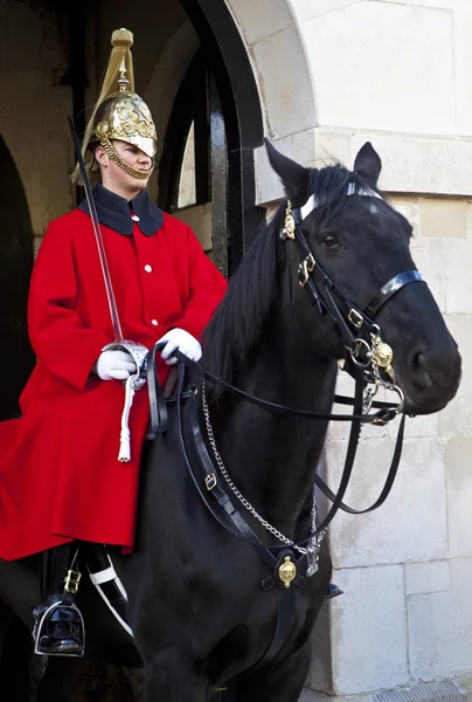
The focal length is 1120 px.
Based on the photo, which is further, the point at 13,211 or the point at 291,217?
the point at 13,211

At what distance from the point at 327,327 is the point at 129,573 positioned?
104 cm

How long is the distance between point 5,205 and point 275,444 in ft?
15.0

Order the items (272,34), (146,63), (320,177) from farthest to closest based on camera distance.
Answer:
(146,63)
(272,34)
(320,177)

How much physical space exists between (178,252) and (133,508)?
3.52 ft

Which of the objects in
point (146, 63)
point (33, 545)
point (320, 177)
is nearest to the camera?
point (320, 177)

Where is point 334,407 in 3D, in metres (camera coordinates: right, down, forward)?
(0.39, 0.22, 4.46)

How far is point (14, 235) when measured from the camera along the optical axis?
7.26 metres

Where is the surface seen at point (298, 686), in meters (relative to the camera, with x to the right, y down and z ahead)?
(0.19, 1.02, 3.41)

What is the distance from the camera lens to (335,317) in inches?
111

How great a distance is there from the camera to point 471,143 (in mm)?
4770

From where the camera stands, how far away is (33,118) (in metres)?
7.30

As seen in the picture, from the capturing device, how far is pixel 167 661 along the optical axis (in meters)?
3.13

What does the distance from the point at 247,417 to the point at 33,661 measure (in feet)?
6.91

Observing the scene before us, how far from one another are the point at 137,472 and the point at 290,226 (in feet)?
2.91

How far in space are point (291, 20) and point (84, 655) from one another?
257 centimetres

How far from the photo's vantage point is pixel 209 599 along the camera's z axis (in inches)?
121

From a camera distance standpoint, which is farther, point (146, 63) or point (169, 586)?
point (146, 63)

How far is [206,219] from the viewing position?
616 cm

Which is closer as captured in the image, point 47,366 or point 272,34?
point 47,366

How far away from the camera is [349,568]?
4438 mm

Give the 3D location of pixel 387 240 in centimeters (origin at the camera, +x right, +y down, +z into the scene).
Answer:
(38, -28, 281)

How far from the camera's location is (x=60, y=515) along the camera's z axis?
11.2 ft
